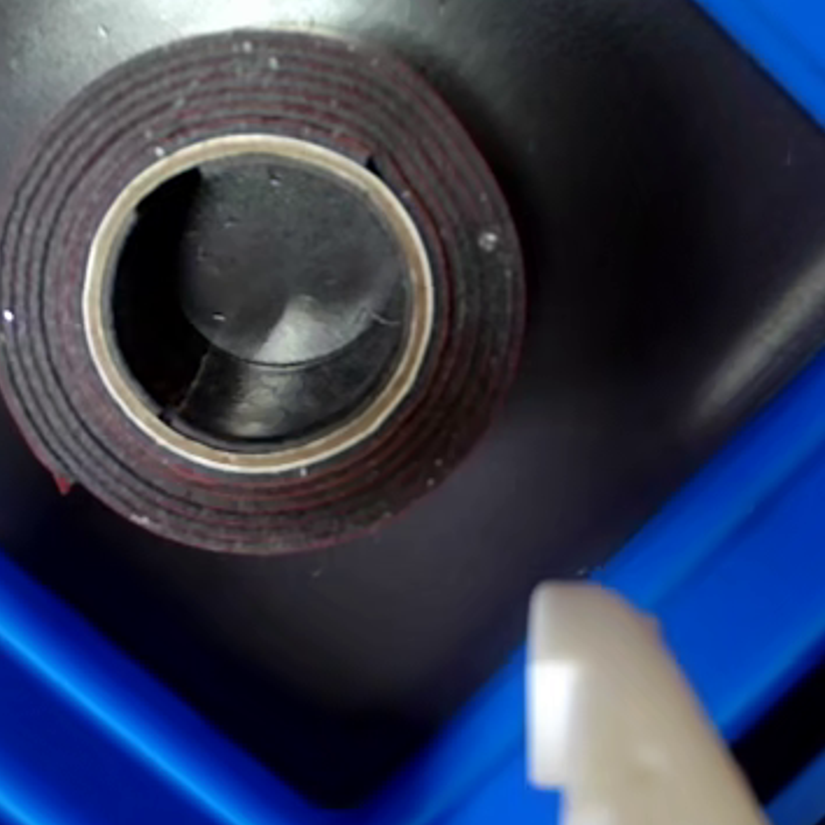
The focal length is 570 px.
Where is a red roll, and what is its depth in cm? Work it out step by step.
Position in the image: (476, 360)
Endpoints: (255, 31), (255, 553)
Size in the image = 553 − 31 = 522 px
Physical size ≈ 11.4 cm
Distance = focal length × physical size ÷ size in the image = 570 × 11.4 ÷ 522 = 12.4 cm
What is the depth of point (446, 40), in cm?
13.8
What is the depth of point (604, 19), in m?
0.14
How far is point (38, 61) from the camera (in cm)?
13.9
